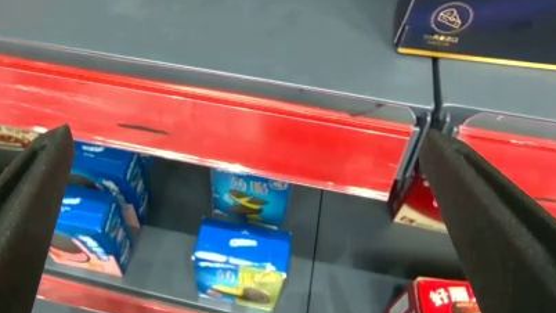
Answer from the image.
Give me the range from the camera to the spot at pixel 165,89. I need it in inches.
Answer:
8.3
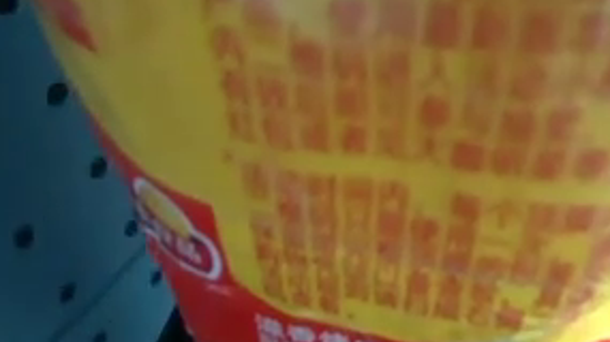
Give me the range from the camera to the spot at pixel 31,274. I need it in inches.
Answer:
6.5
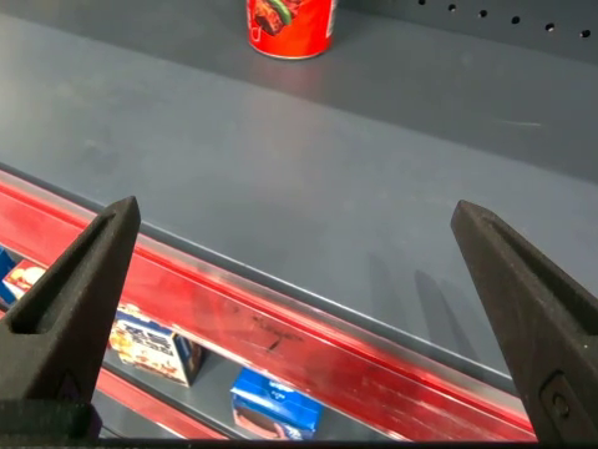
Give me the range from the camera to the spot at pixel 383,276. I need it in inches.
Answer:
7.2
